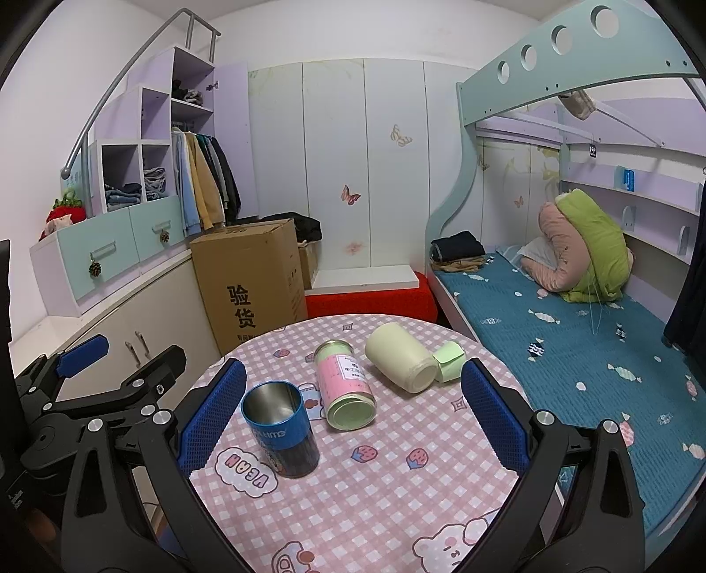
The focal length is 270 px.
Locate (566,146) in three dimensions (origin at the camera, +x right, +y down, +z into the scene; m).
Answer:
(1.650, -1.071, 1.406)

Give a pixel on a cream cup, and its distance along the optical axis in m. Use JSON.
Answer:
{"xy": [402, 362], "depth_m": 0.377}

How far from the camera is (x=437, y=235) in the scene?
1.76m

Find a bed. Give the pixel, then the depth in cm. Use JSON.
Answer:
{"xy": [574, 335], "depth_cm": 84.8}

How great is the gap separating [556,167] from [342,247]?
1.81 meters

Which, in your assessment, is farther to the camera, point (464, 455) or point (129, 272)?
point (129, 272)

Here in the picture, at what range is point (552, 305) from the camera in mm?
1102

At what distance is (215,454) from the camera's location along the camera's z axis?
28.4 centimetres

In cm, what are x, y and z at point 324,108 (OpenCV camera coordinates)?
(-18.3, -112.5, 147.2)

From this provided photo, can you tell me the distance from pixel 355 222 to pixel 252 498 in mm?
1680

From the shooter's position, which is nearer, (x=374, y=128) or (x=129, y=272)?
(x=129, y=272)

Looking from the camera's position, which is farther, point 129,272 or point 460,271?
point 460,271

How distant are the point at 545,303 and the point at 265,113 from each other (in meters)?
2.01

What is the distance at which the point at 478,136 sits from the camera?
150.0 centimetres

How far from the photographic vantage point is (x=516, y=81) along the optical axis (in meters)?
0.75

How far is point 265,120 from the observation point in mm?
1489

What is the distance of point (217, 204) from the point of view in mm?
1295

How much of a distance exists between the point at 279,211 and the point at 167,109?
1019 millimetres

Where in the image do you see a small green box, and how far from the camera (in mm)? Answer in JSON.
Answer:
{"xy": [449, 359], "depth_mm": 377}

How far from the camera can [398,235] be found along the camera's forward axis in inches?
70.80
